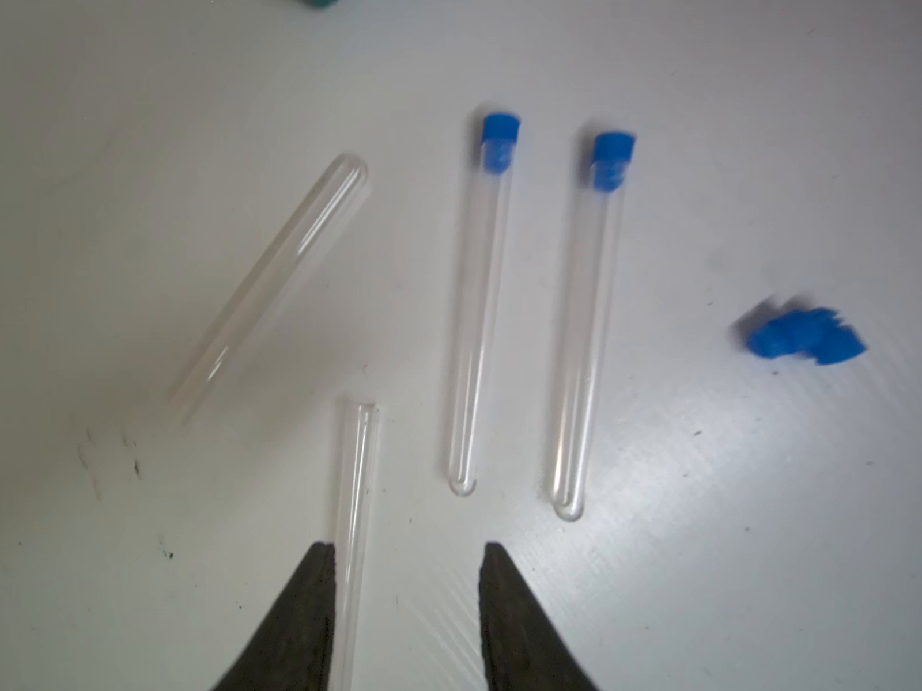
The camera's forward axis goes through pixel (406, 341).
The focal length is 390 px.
Relative to the point where the closed fingertips meet, find the position of the blue stopper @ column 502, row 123 along the camera axes x right, y down, z forward. Give the answer in centimeters.
Answer:
(4.3, -14.3, 7.7)
